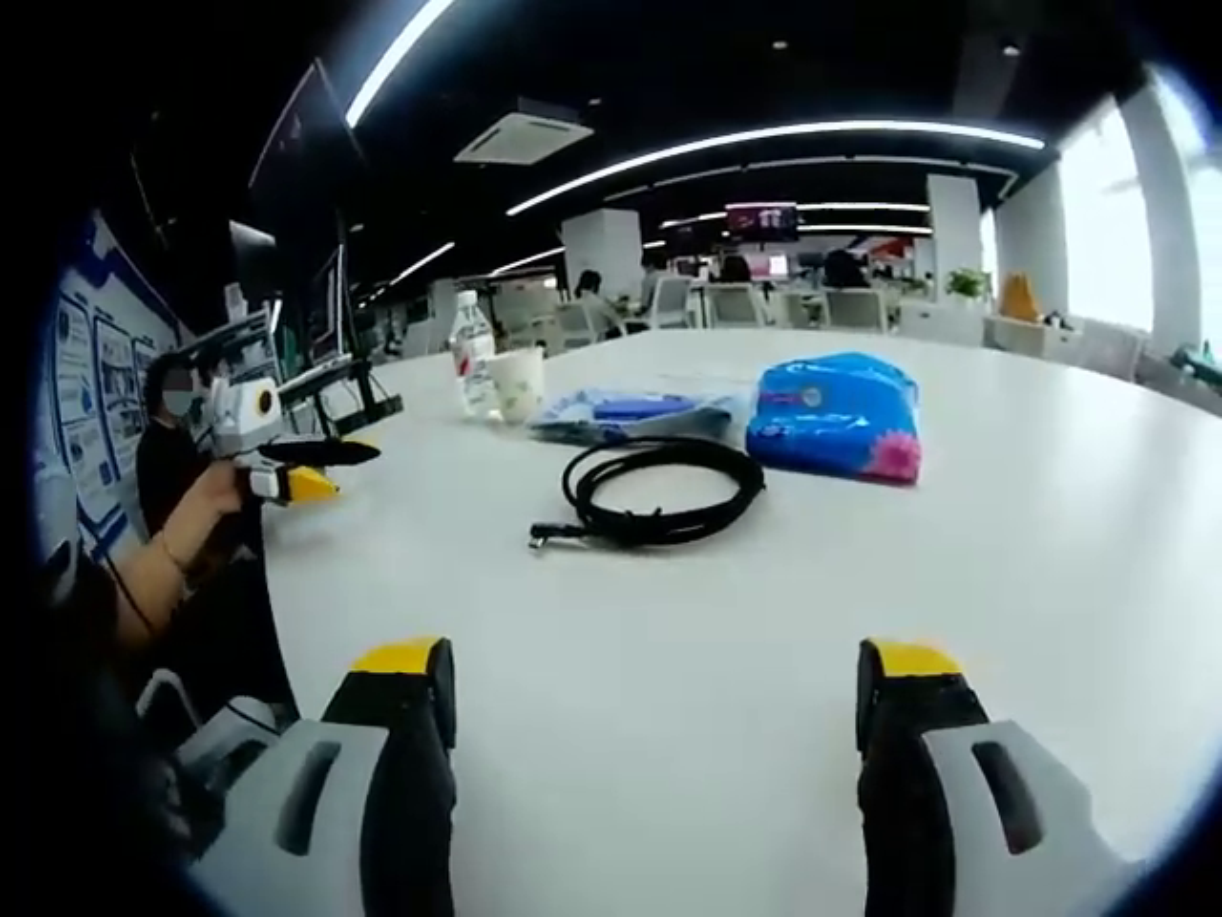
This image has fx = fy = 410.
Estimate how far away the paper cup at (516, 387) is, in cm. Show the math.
Actual size ~ 5.9 cm
Endpoints: (497, 392), (544, 380)
Apparent size = sqrt((544 - 497)**2 + (392 - 380)**2) = 49 px
Depth = focal length * actual size / apparent size = 410 * 5.9 / 49 = 49.4 cm
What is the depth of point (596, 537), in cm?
23.8
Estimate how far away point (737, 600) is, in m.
0.18
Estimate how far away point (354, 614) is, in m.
0.18
